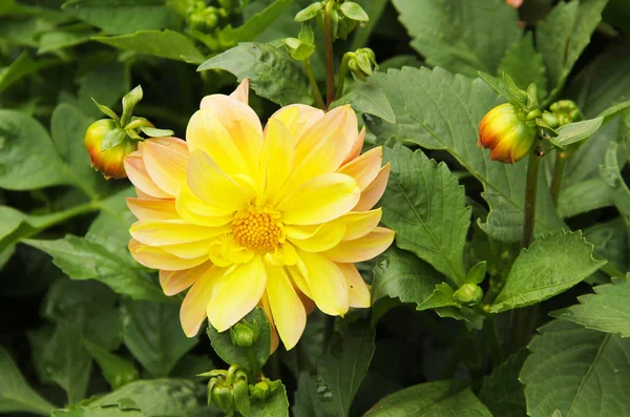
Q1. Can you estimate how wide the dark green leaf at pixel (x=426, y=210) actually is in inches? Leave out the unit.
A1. 1.3

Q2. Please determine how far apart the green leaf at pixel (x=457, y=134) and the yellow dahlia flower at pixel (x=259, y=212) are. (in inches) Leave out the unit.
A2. 4.0

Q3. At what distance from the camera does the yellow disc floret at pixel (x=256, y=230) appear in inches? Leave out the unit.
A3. 18.7

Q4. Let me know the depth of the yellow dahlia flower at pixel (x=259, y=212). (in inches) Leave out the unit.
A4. 18.8

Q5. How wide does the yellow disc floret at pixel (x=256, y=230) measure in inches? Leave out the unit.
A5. 0.8

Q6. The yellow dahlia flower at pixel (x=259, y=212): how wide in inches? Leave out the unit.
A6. 4.0

